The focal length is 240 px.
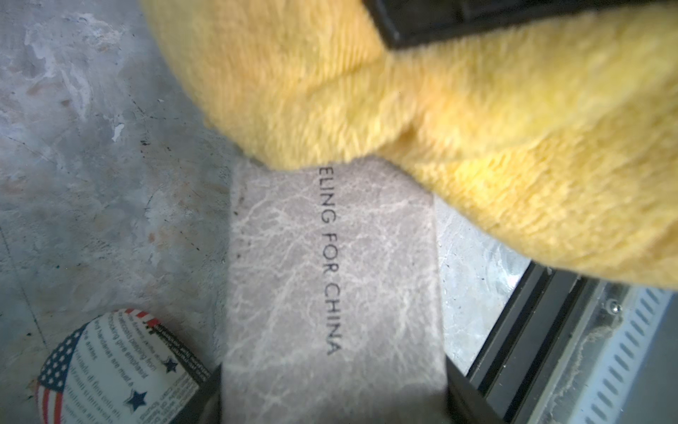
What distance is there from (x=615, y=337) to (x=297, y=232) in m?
0.286

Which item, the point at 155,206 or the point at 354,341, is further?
the point at 155,206

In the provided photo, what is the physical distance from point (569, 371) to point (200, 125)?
324 millimetres

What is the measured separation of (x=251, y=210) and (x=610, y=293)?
29.0 cm

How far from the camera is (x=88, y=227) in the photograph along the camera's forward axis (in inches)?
5.74

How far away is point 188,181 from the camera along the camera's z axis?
0.155 m

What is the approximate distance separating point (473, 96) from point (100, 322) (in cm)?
17.7

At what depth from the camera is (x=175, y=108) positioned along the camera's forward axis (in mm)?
158

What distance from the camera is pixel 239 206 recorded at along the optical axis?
0.071m

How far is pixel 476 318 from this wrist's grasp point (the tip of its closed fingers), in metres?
0.140

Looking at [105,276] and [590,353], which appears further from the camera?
[590,353]

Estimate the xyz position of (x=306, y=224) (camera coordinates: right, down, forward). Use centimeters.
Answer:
(-0.8, 0.2, 7.1)

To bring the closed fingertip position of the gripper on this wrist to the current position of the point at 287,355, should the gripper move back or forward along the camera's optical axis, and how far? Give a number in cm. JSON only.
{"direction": "back", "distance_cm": 3.0}

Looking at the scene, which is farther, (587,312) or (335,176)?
(587,312)

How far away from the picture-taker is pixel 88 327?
0.382 feet

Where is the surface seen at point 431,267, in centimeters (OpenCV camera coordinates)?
(2.9, 1.4, 7.0)

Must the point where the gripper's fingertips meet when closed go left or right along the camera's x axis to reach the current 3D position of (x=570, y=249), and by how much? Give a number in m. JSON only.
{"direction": "right", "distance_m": 0.059}

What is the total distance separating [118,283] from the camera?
0.145 m

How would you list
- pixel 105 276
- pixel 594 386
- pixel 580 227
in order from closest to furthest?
1. pixel 580 227
2. pixel 105 276
3. pixel 594 386

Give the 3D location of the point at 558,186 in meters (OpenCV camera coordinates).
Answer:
(0.052, -0.007, 0.054)

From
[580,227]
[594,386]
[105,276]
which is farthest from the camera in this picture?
[594,386]

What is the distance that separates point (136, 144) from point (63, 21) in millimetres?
88

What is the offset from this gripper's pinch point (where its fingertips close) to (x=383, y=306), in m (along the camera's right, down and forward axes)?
(0.014, -0.026, -0.026)

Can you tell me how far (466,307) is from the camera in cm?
18.0

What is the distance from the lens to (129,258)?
0.147 m

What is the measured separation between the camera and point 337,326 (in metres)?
0.067
